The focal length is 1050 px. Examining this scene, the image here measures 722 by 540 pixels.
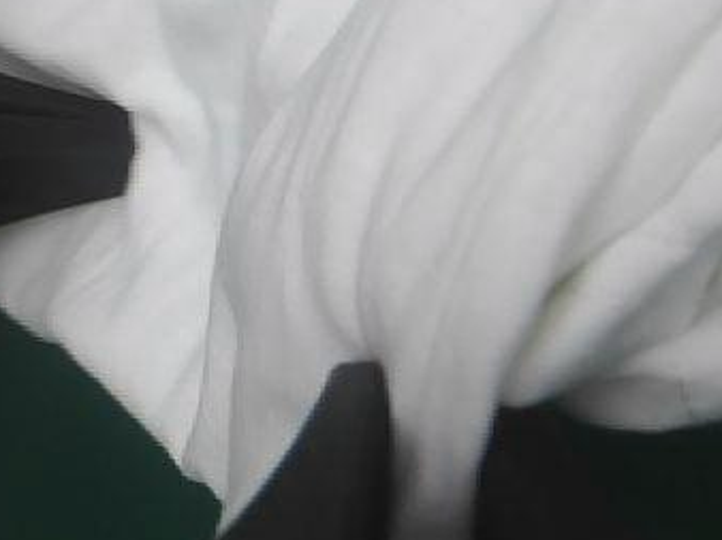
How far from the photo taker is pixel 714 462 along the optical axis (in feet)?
0.581

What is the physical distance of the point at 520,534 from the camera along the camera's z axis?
0.086 m

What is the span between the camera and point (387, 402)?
10.9 cm

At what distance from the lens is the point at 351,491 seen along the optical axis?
0.091 metres

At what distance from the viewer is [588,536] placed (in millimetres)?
85

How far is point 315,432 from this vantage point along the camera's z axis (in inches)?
4.06

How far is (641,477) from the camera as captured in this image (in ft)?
0.609
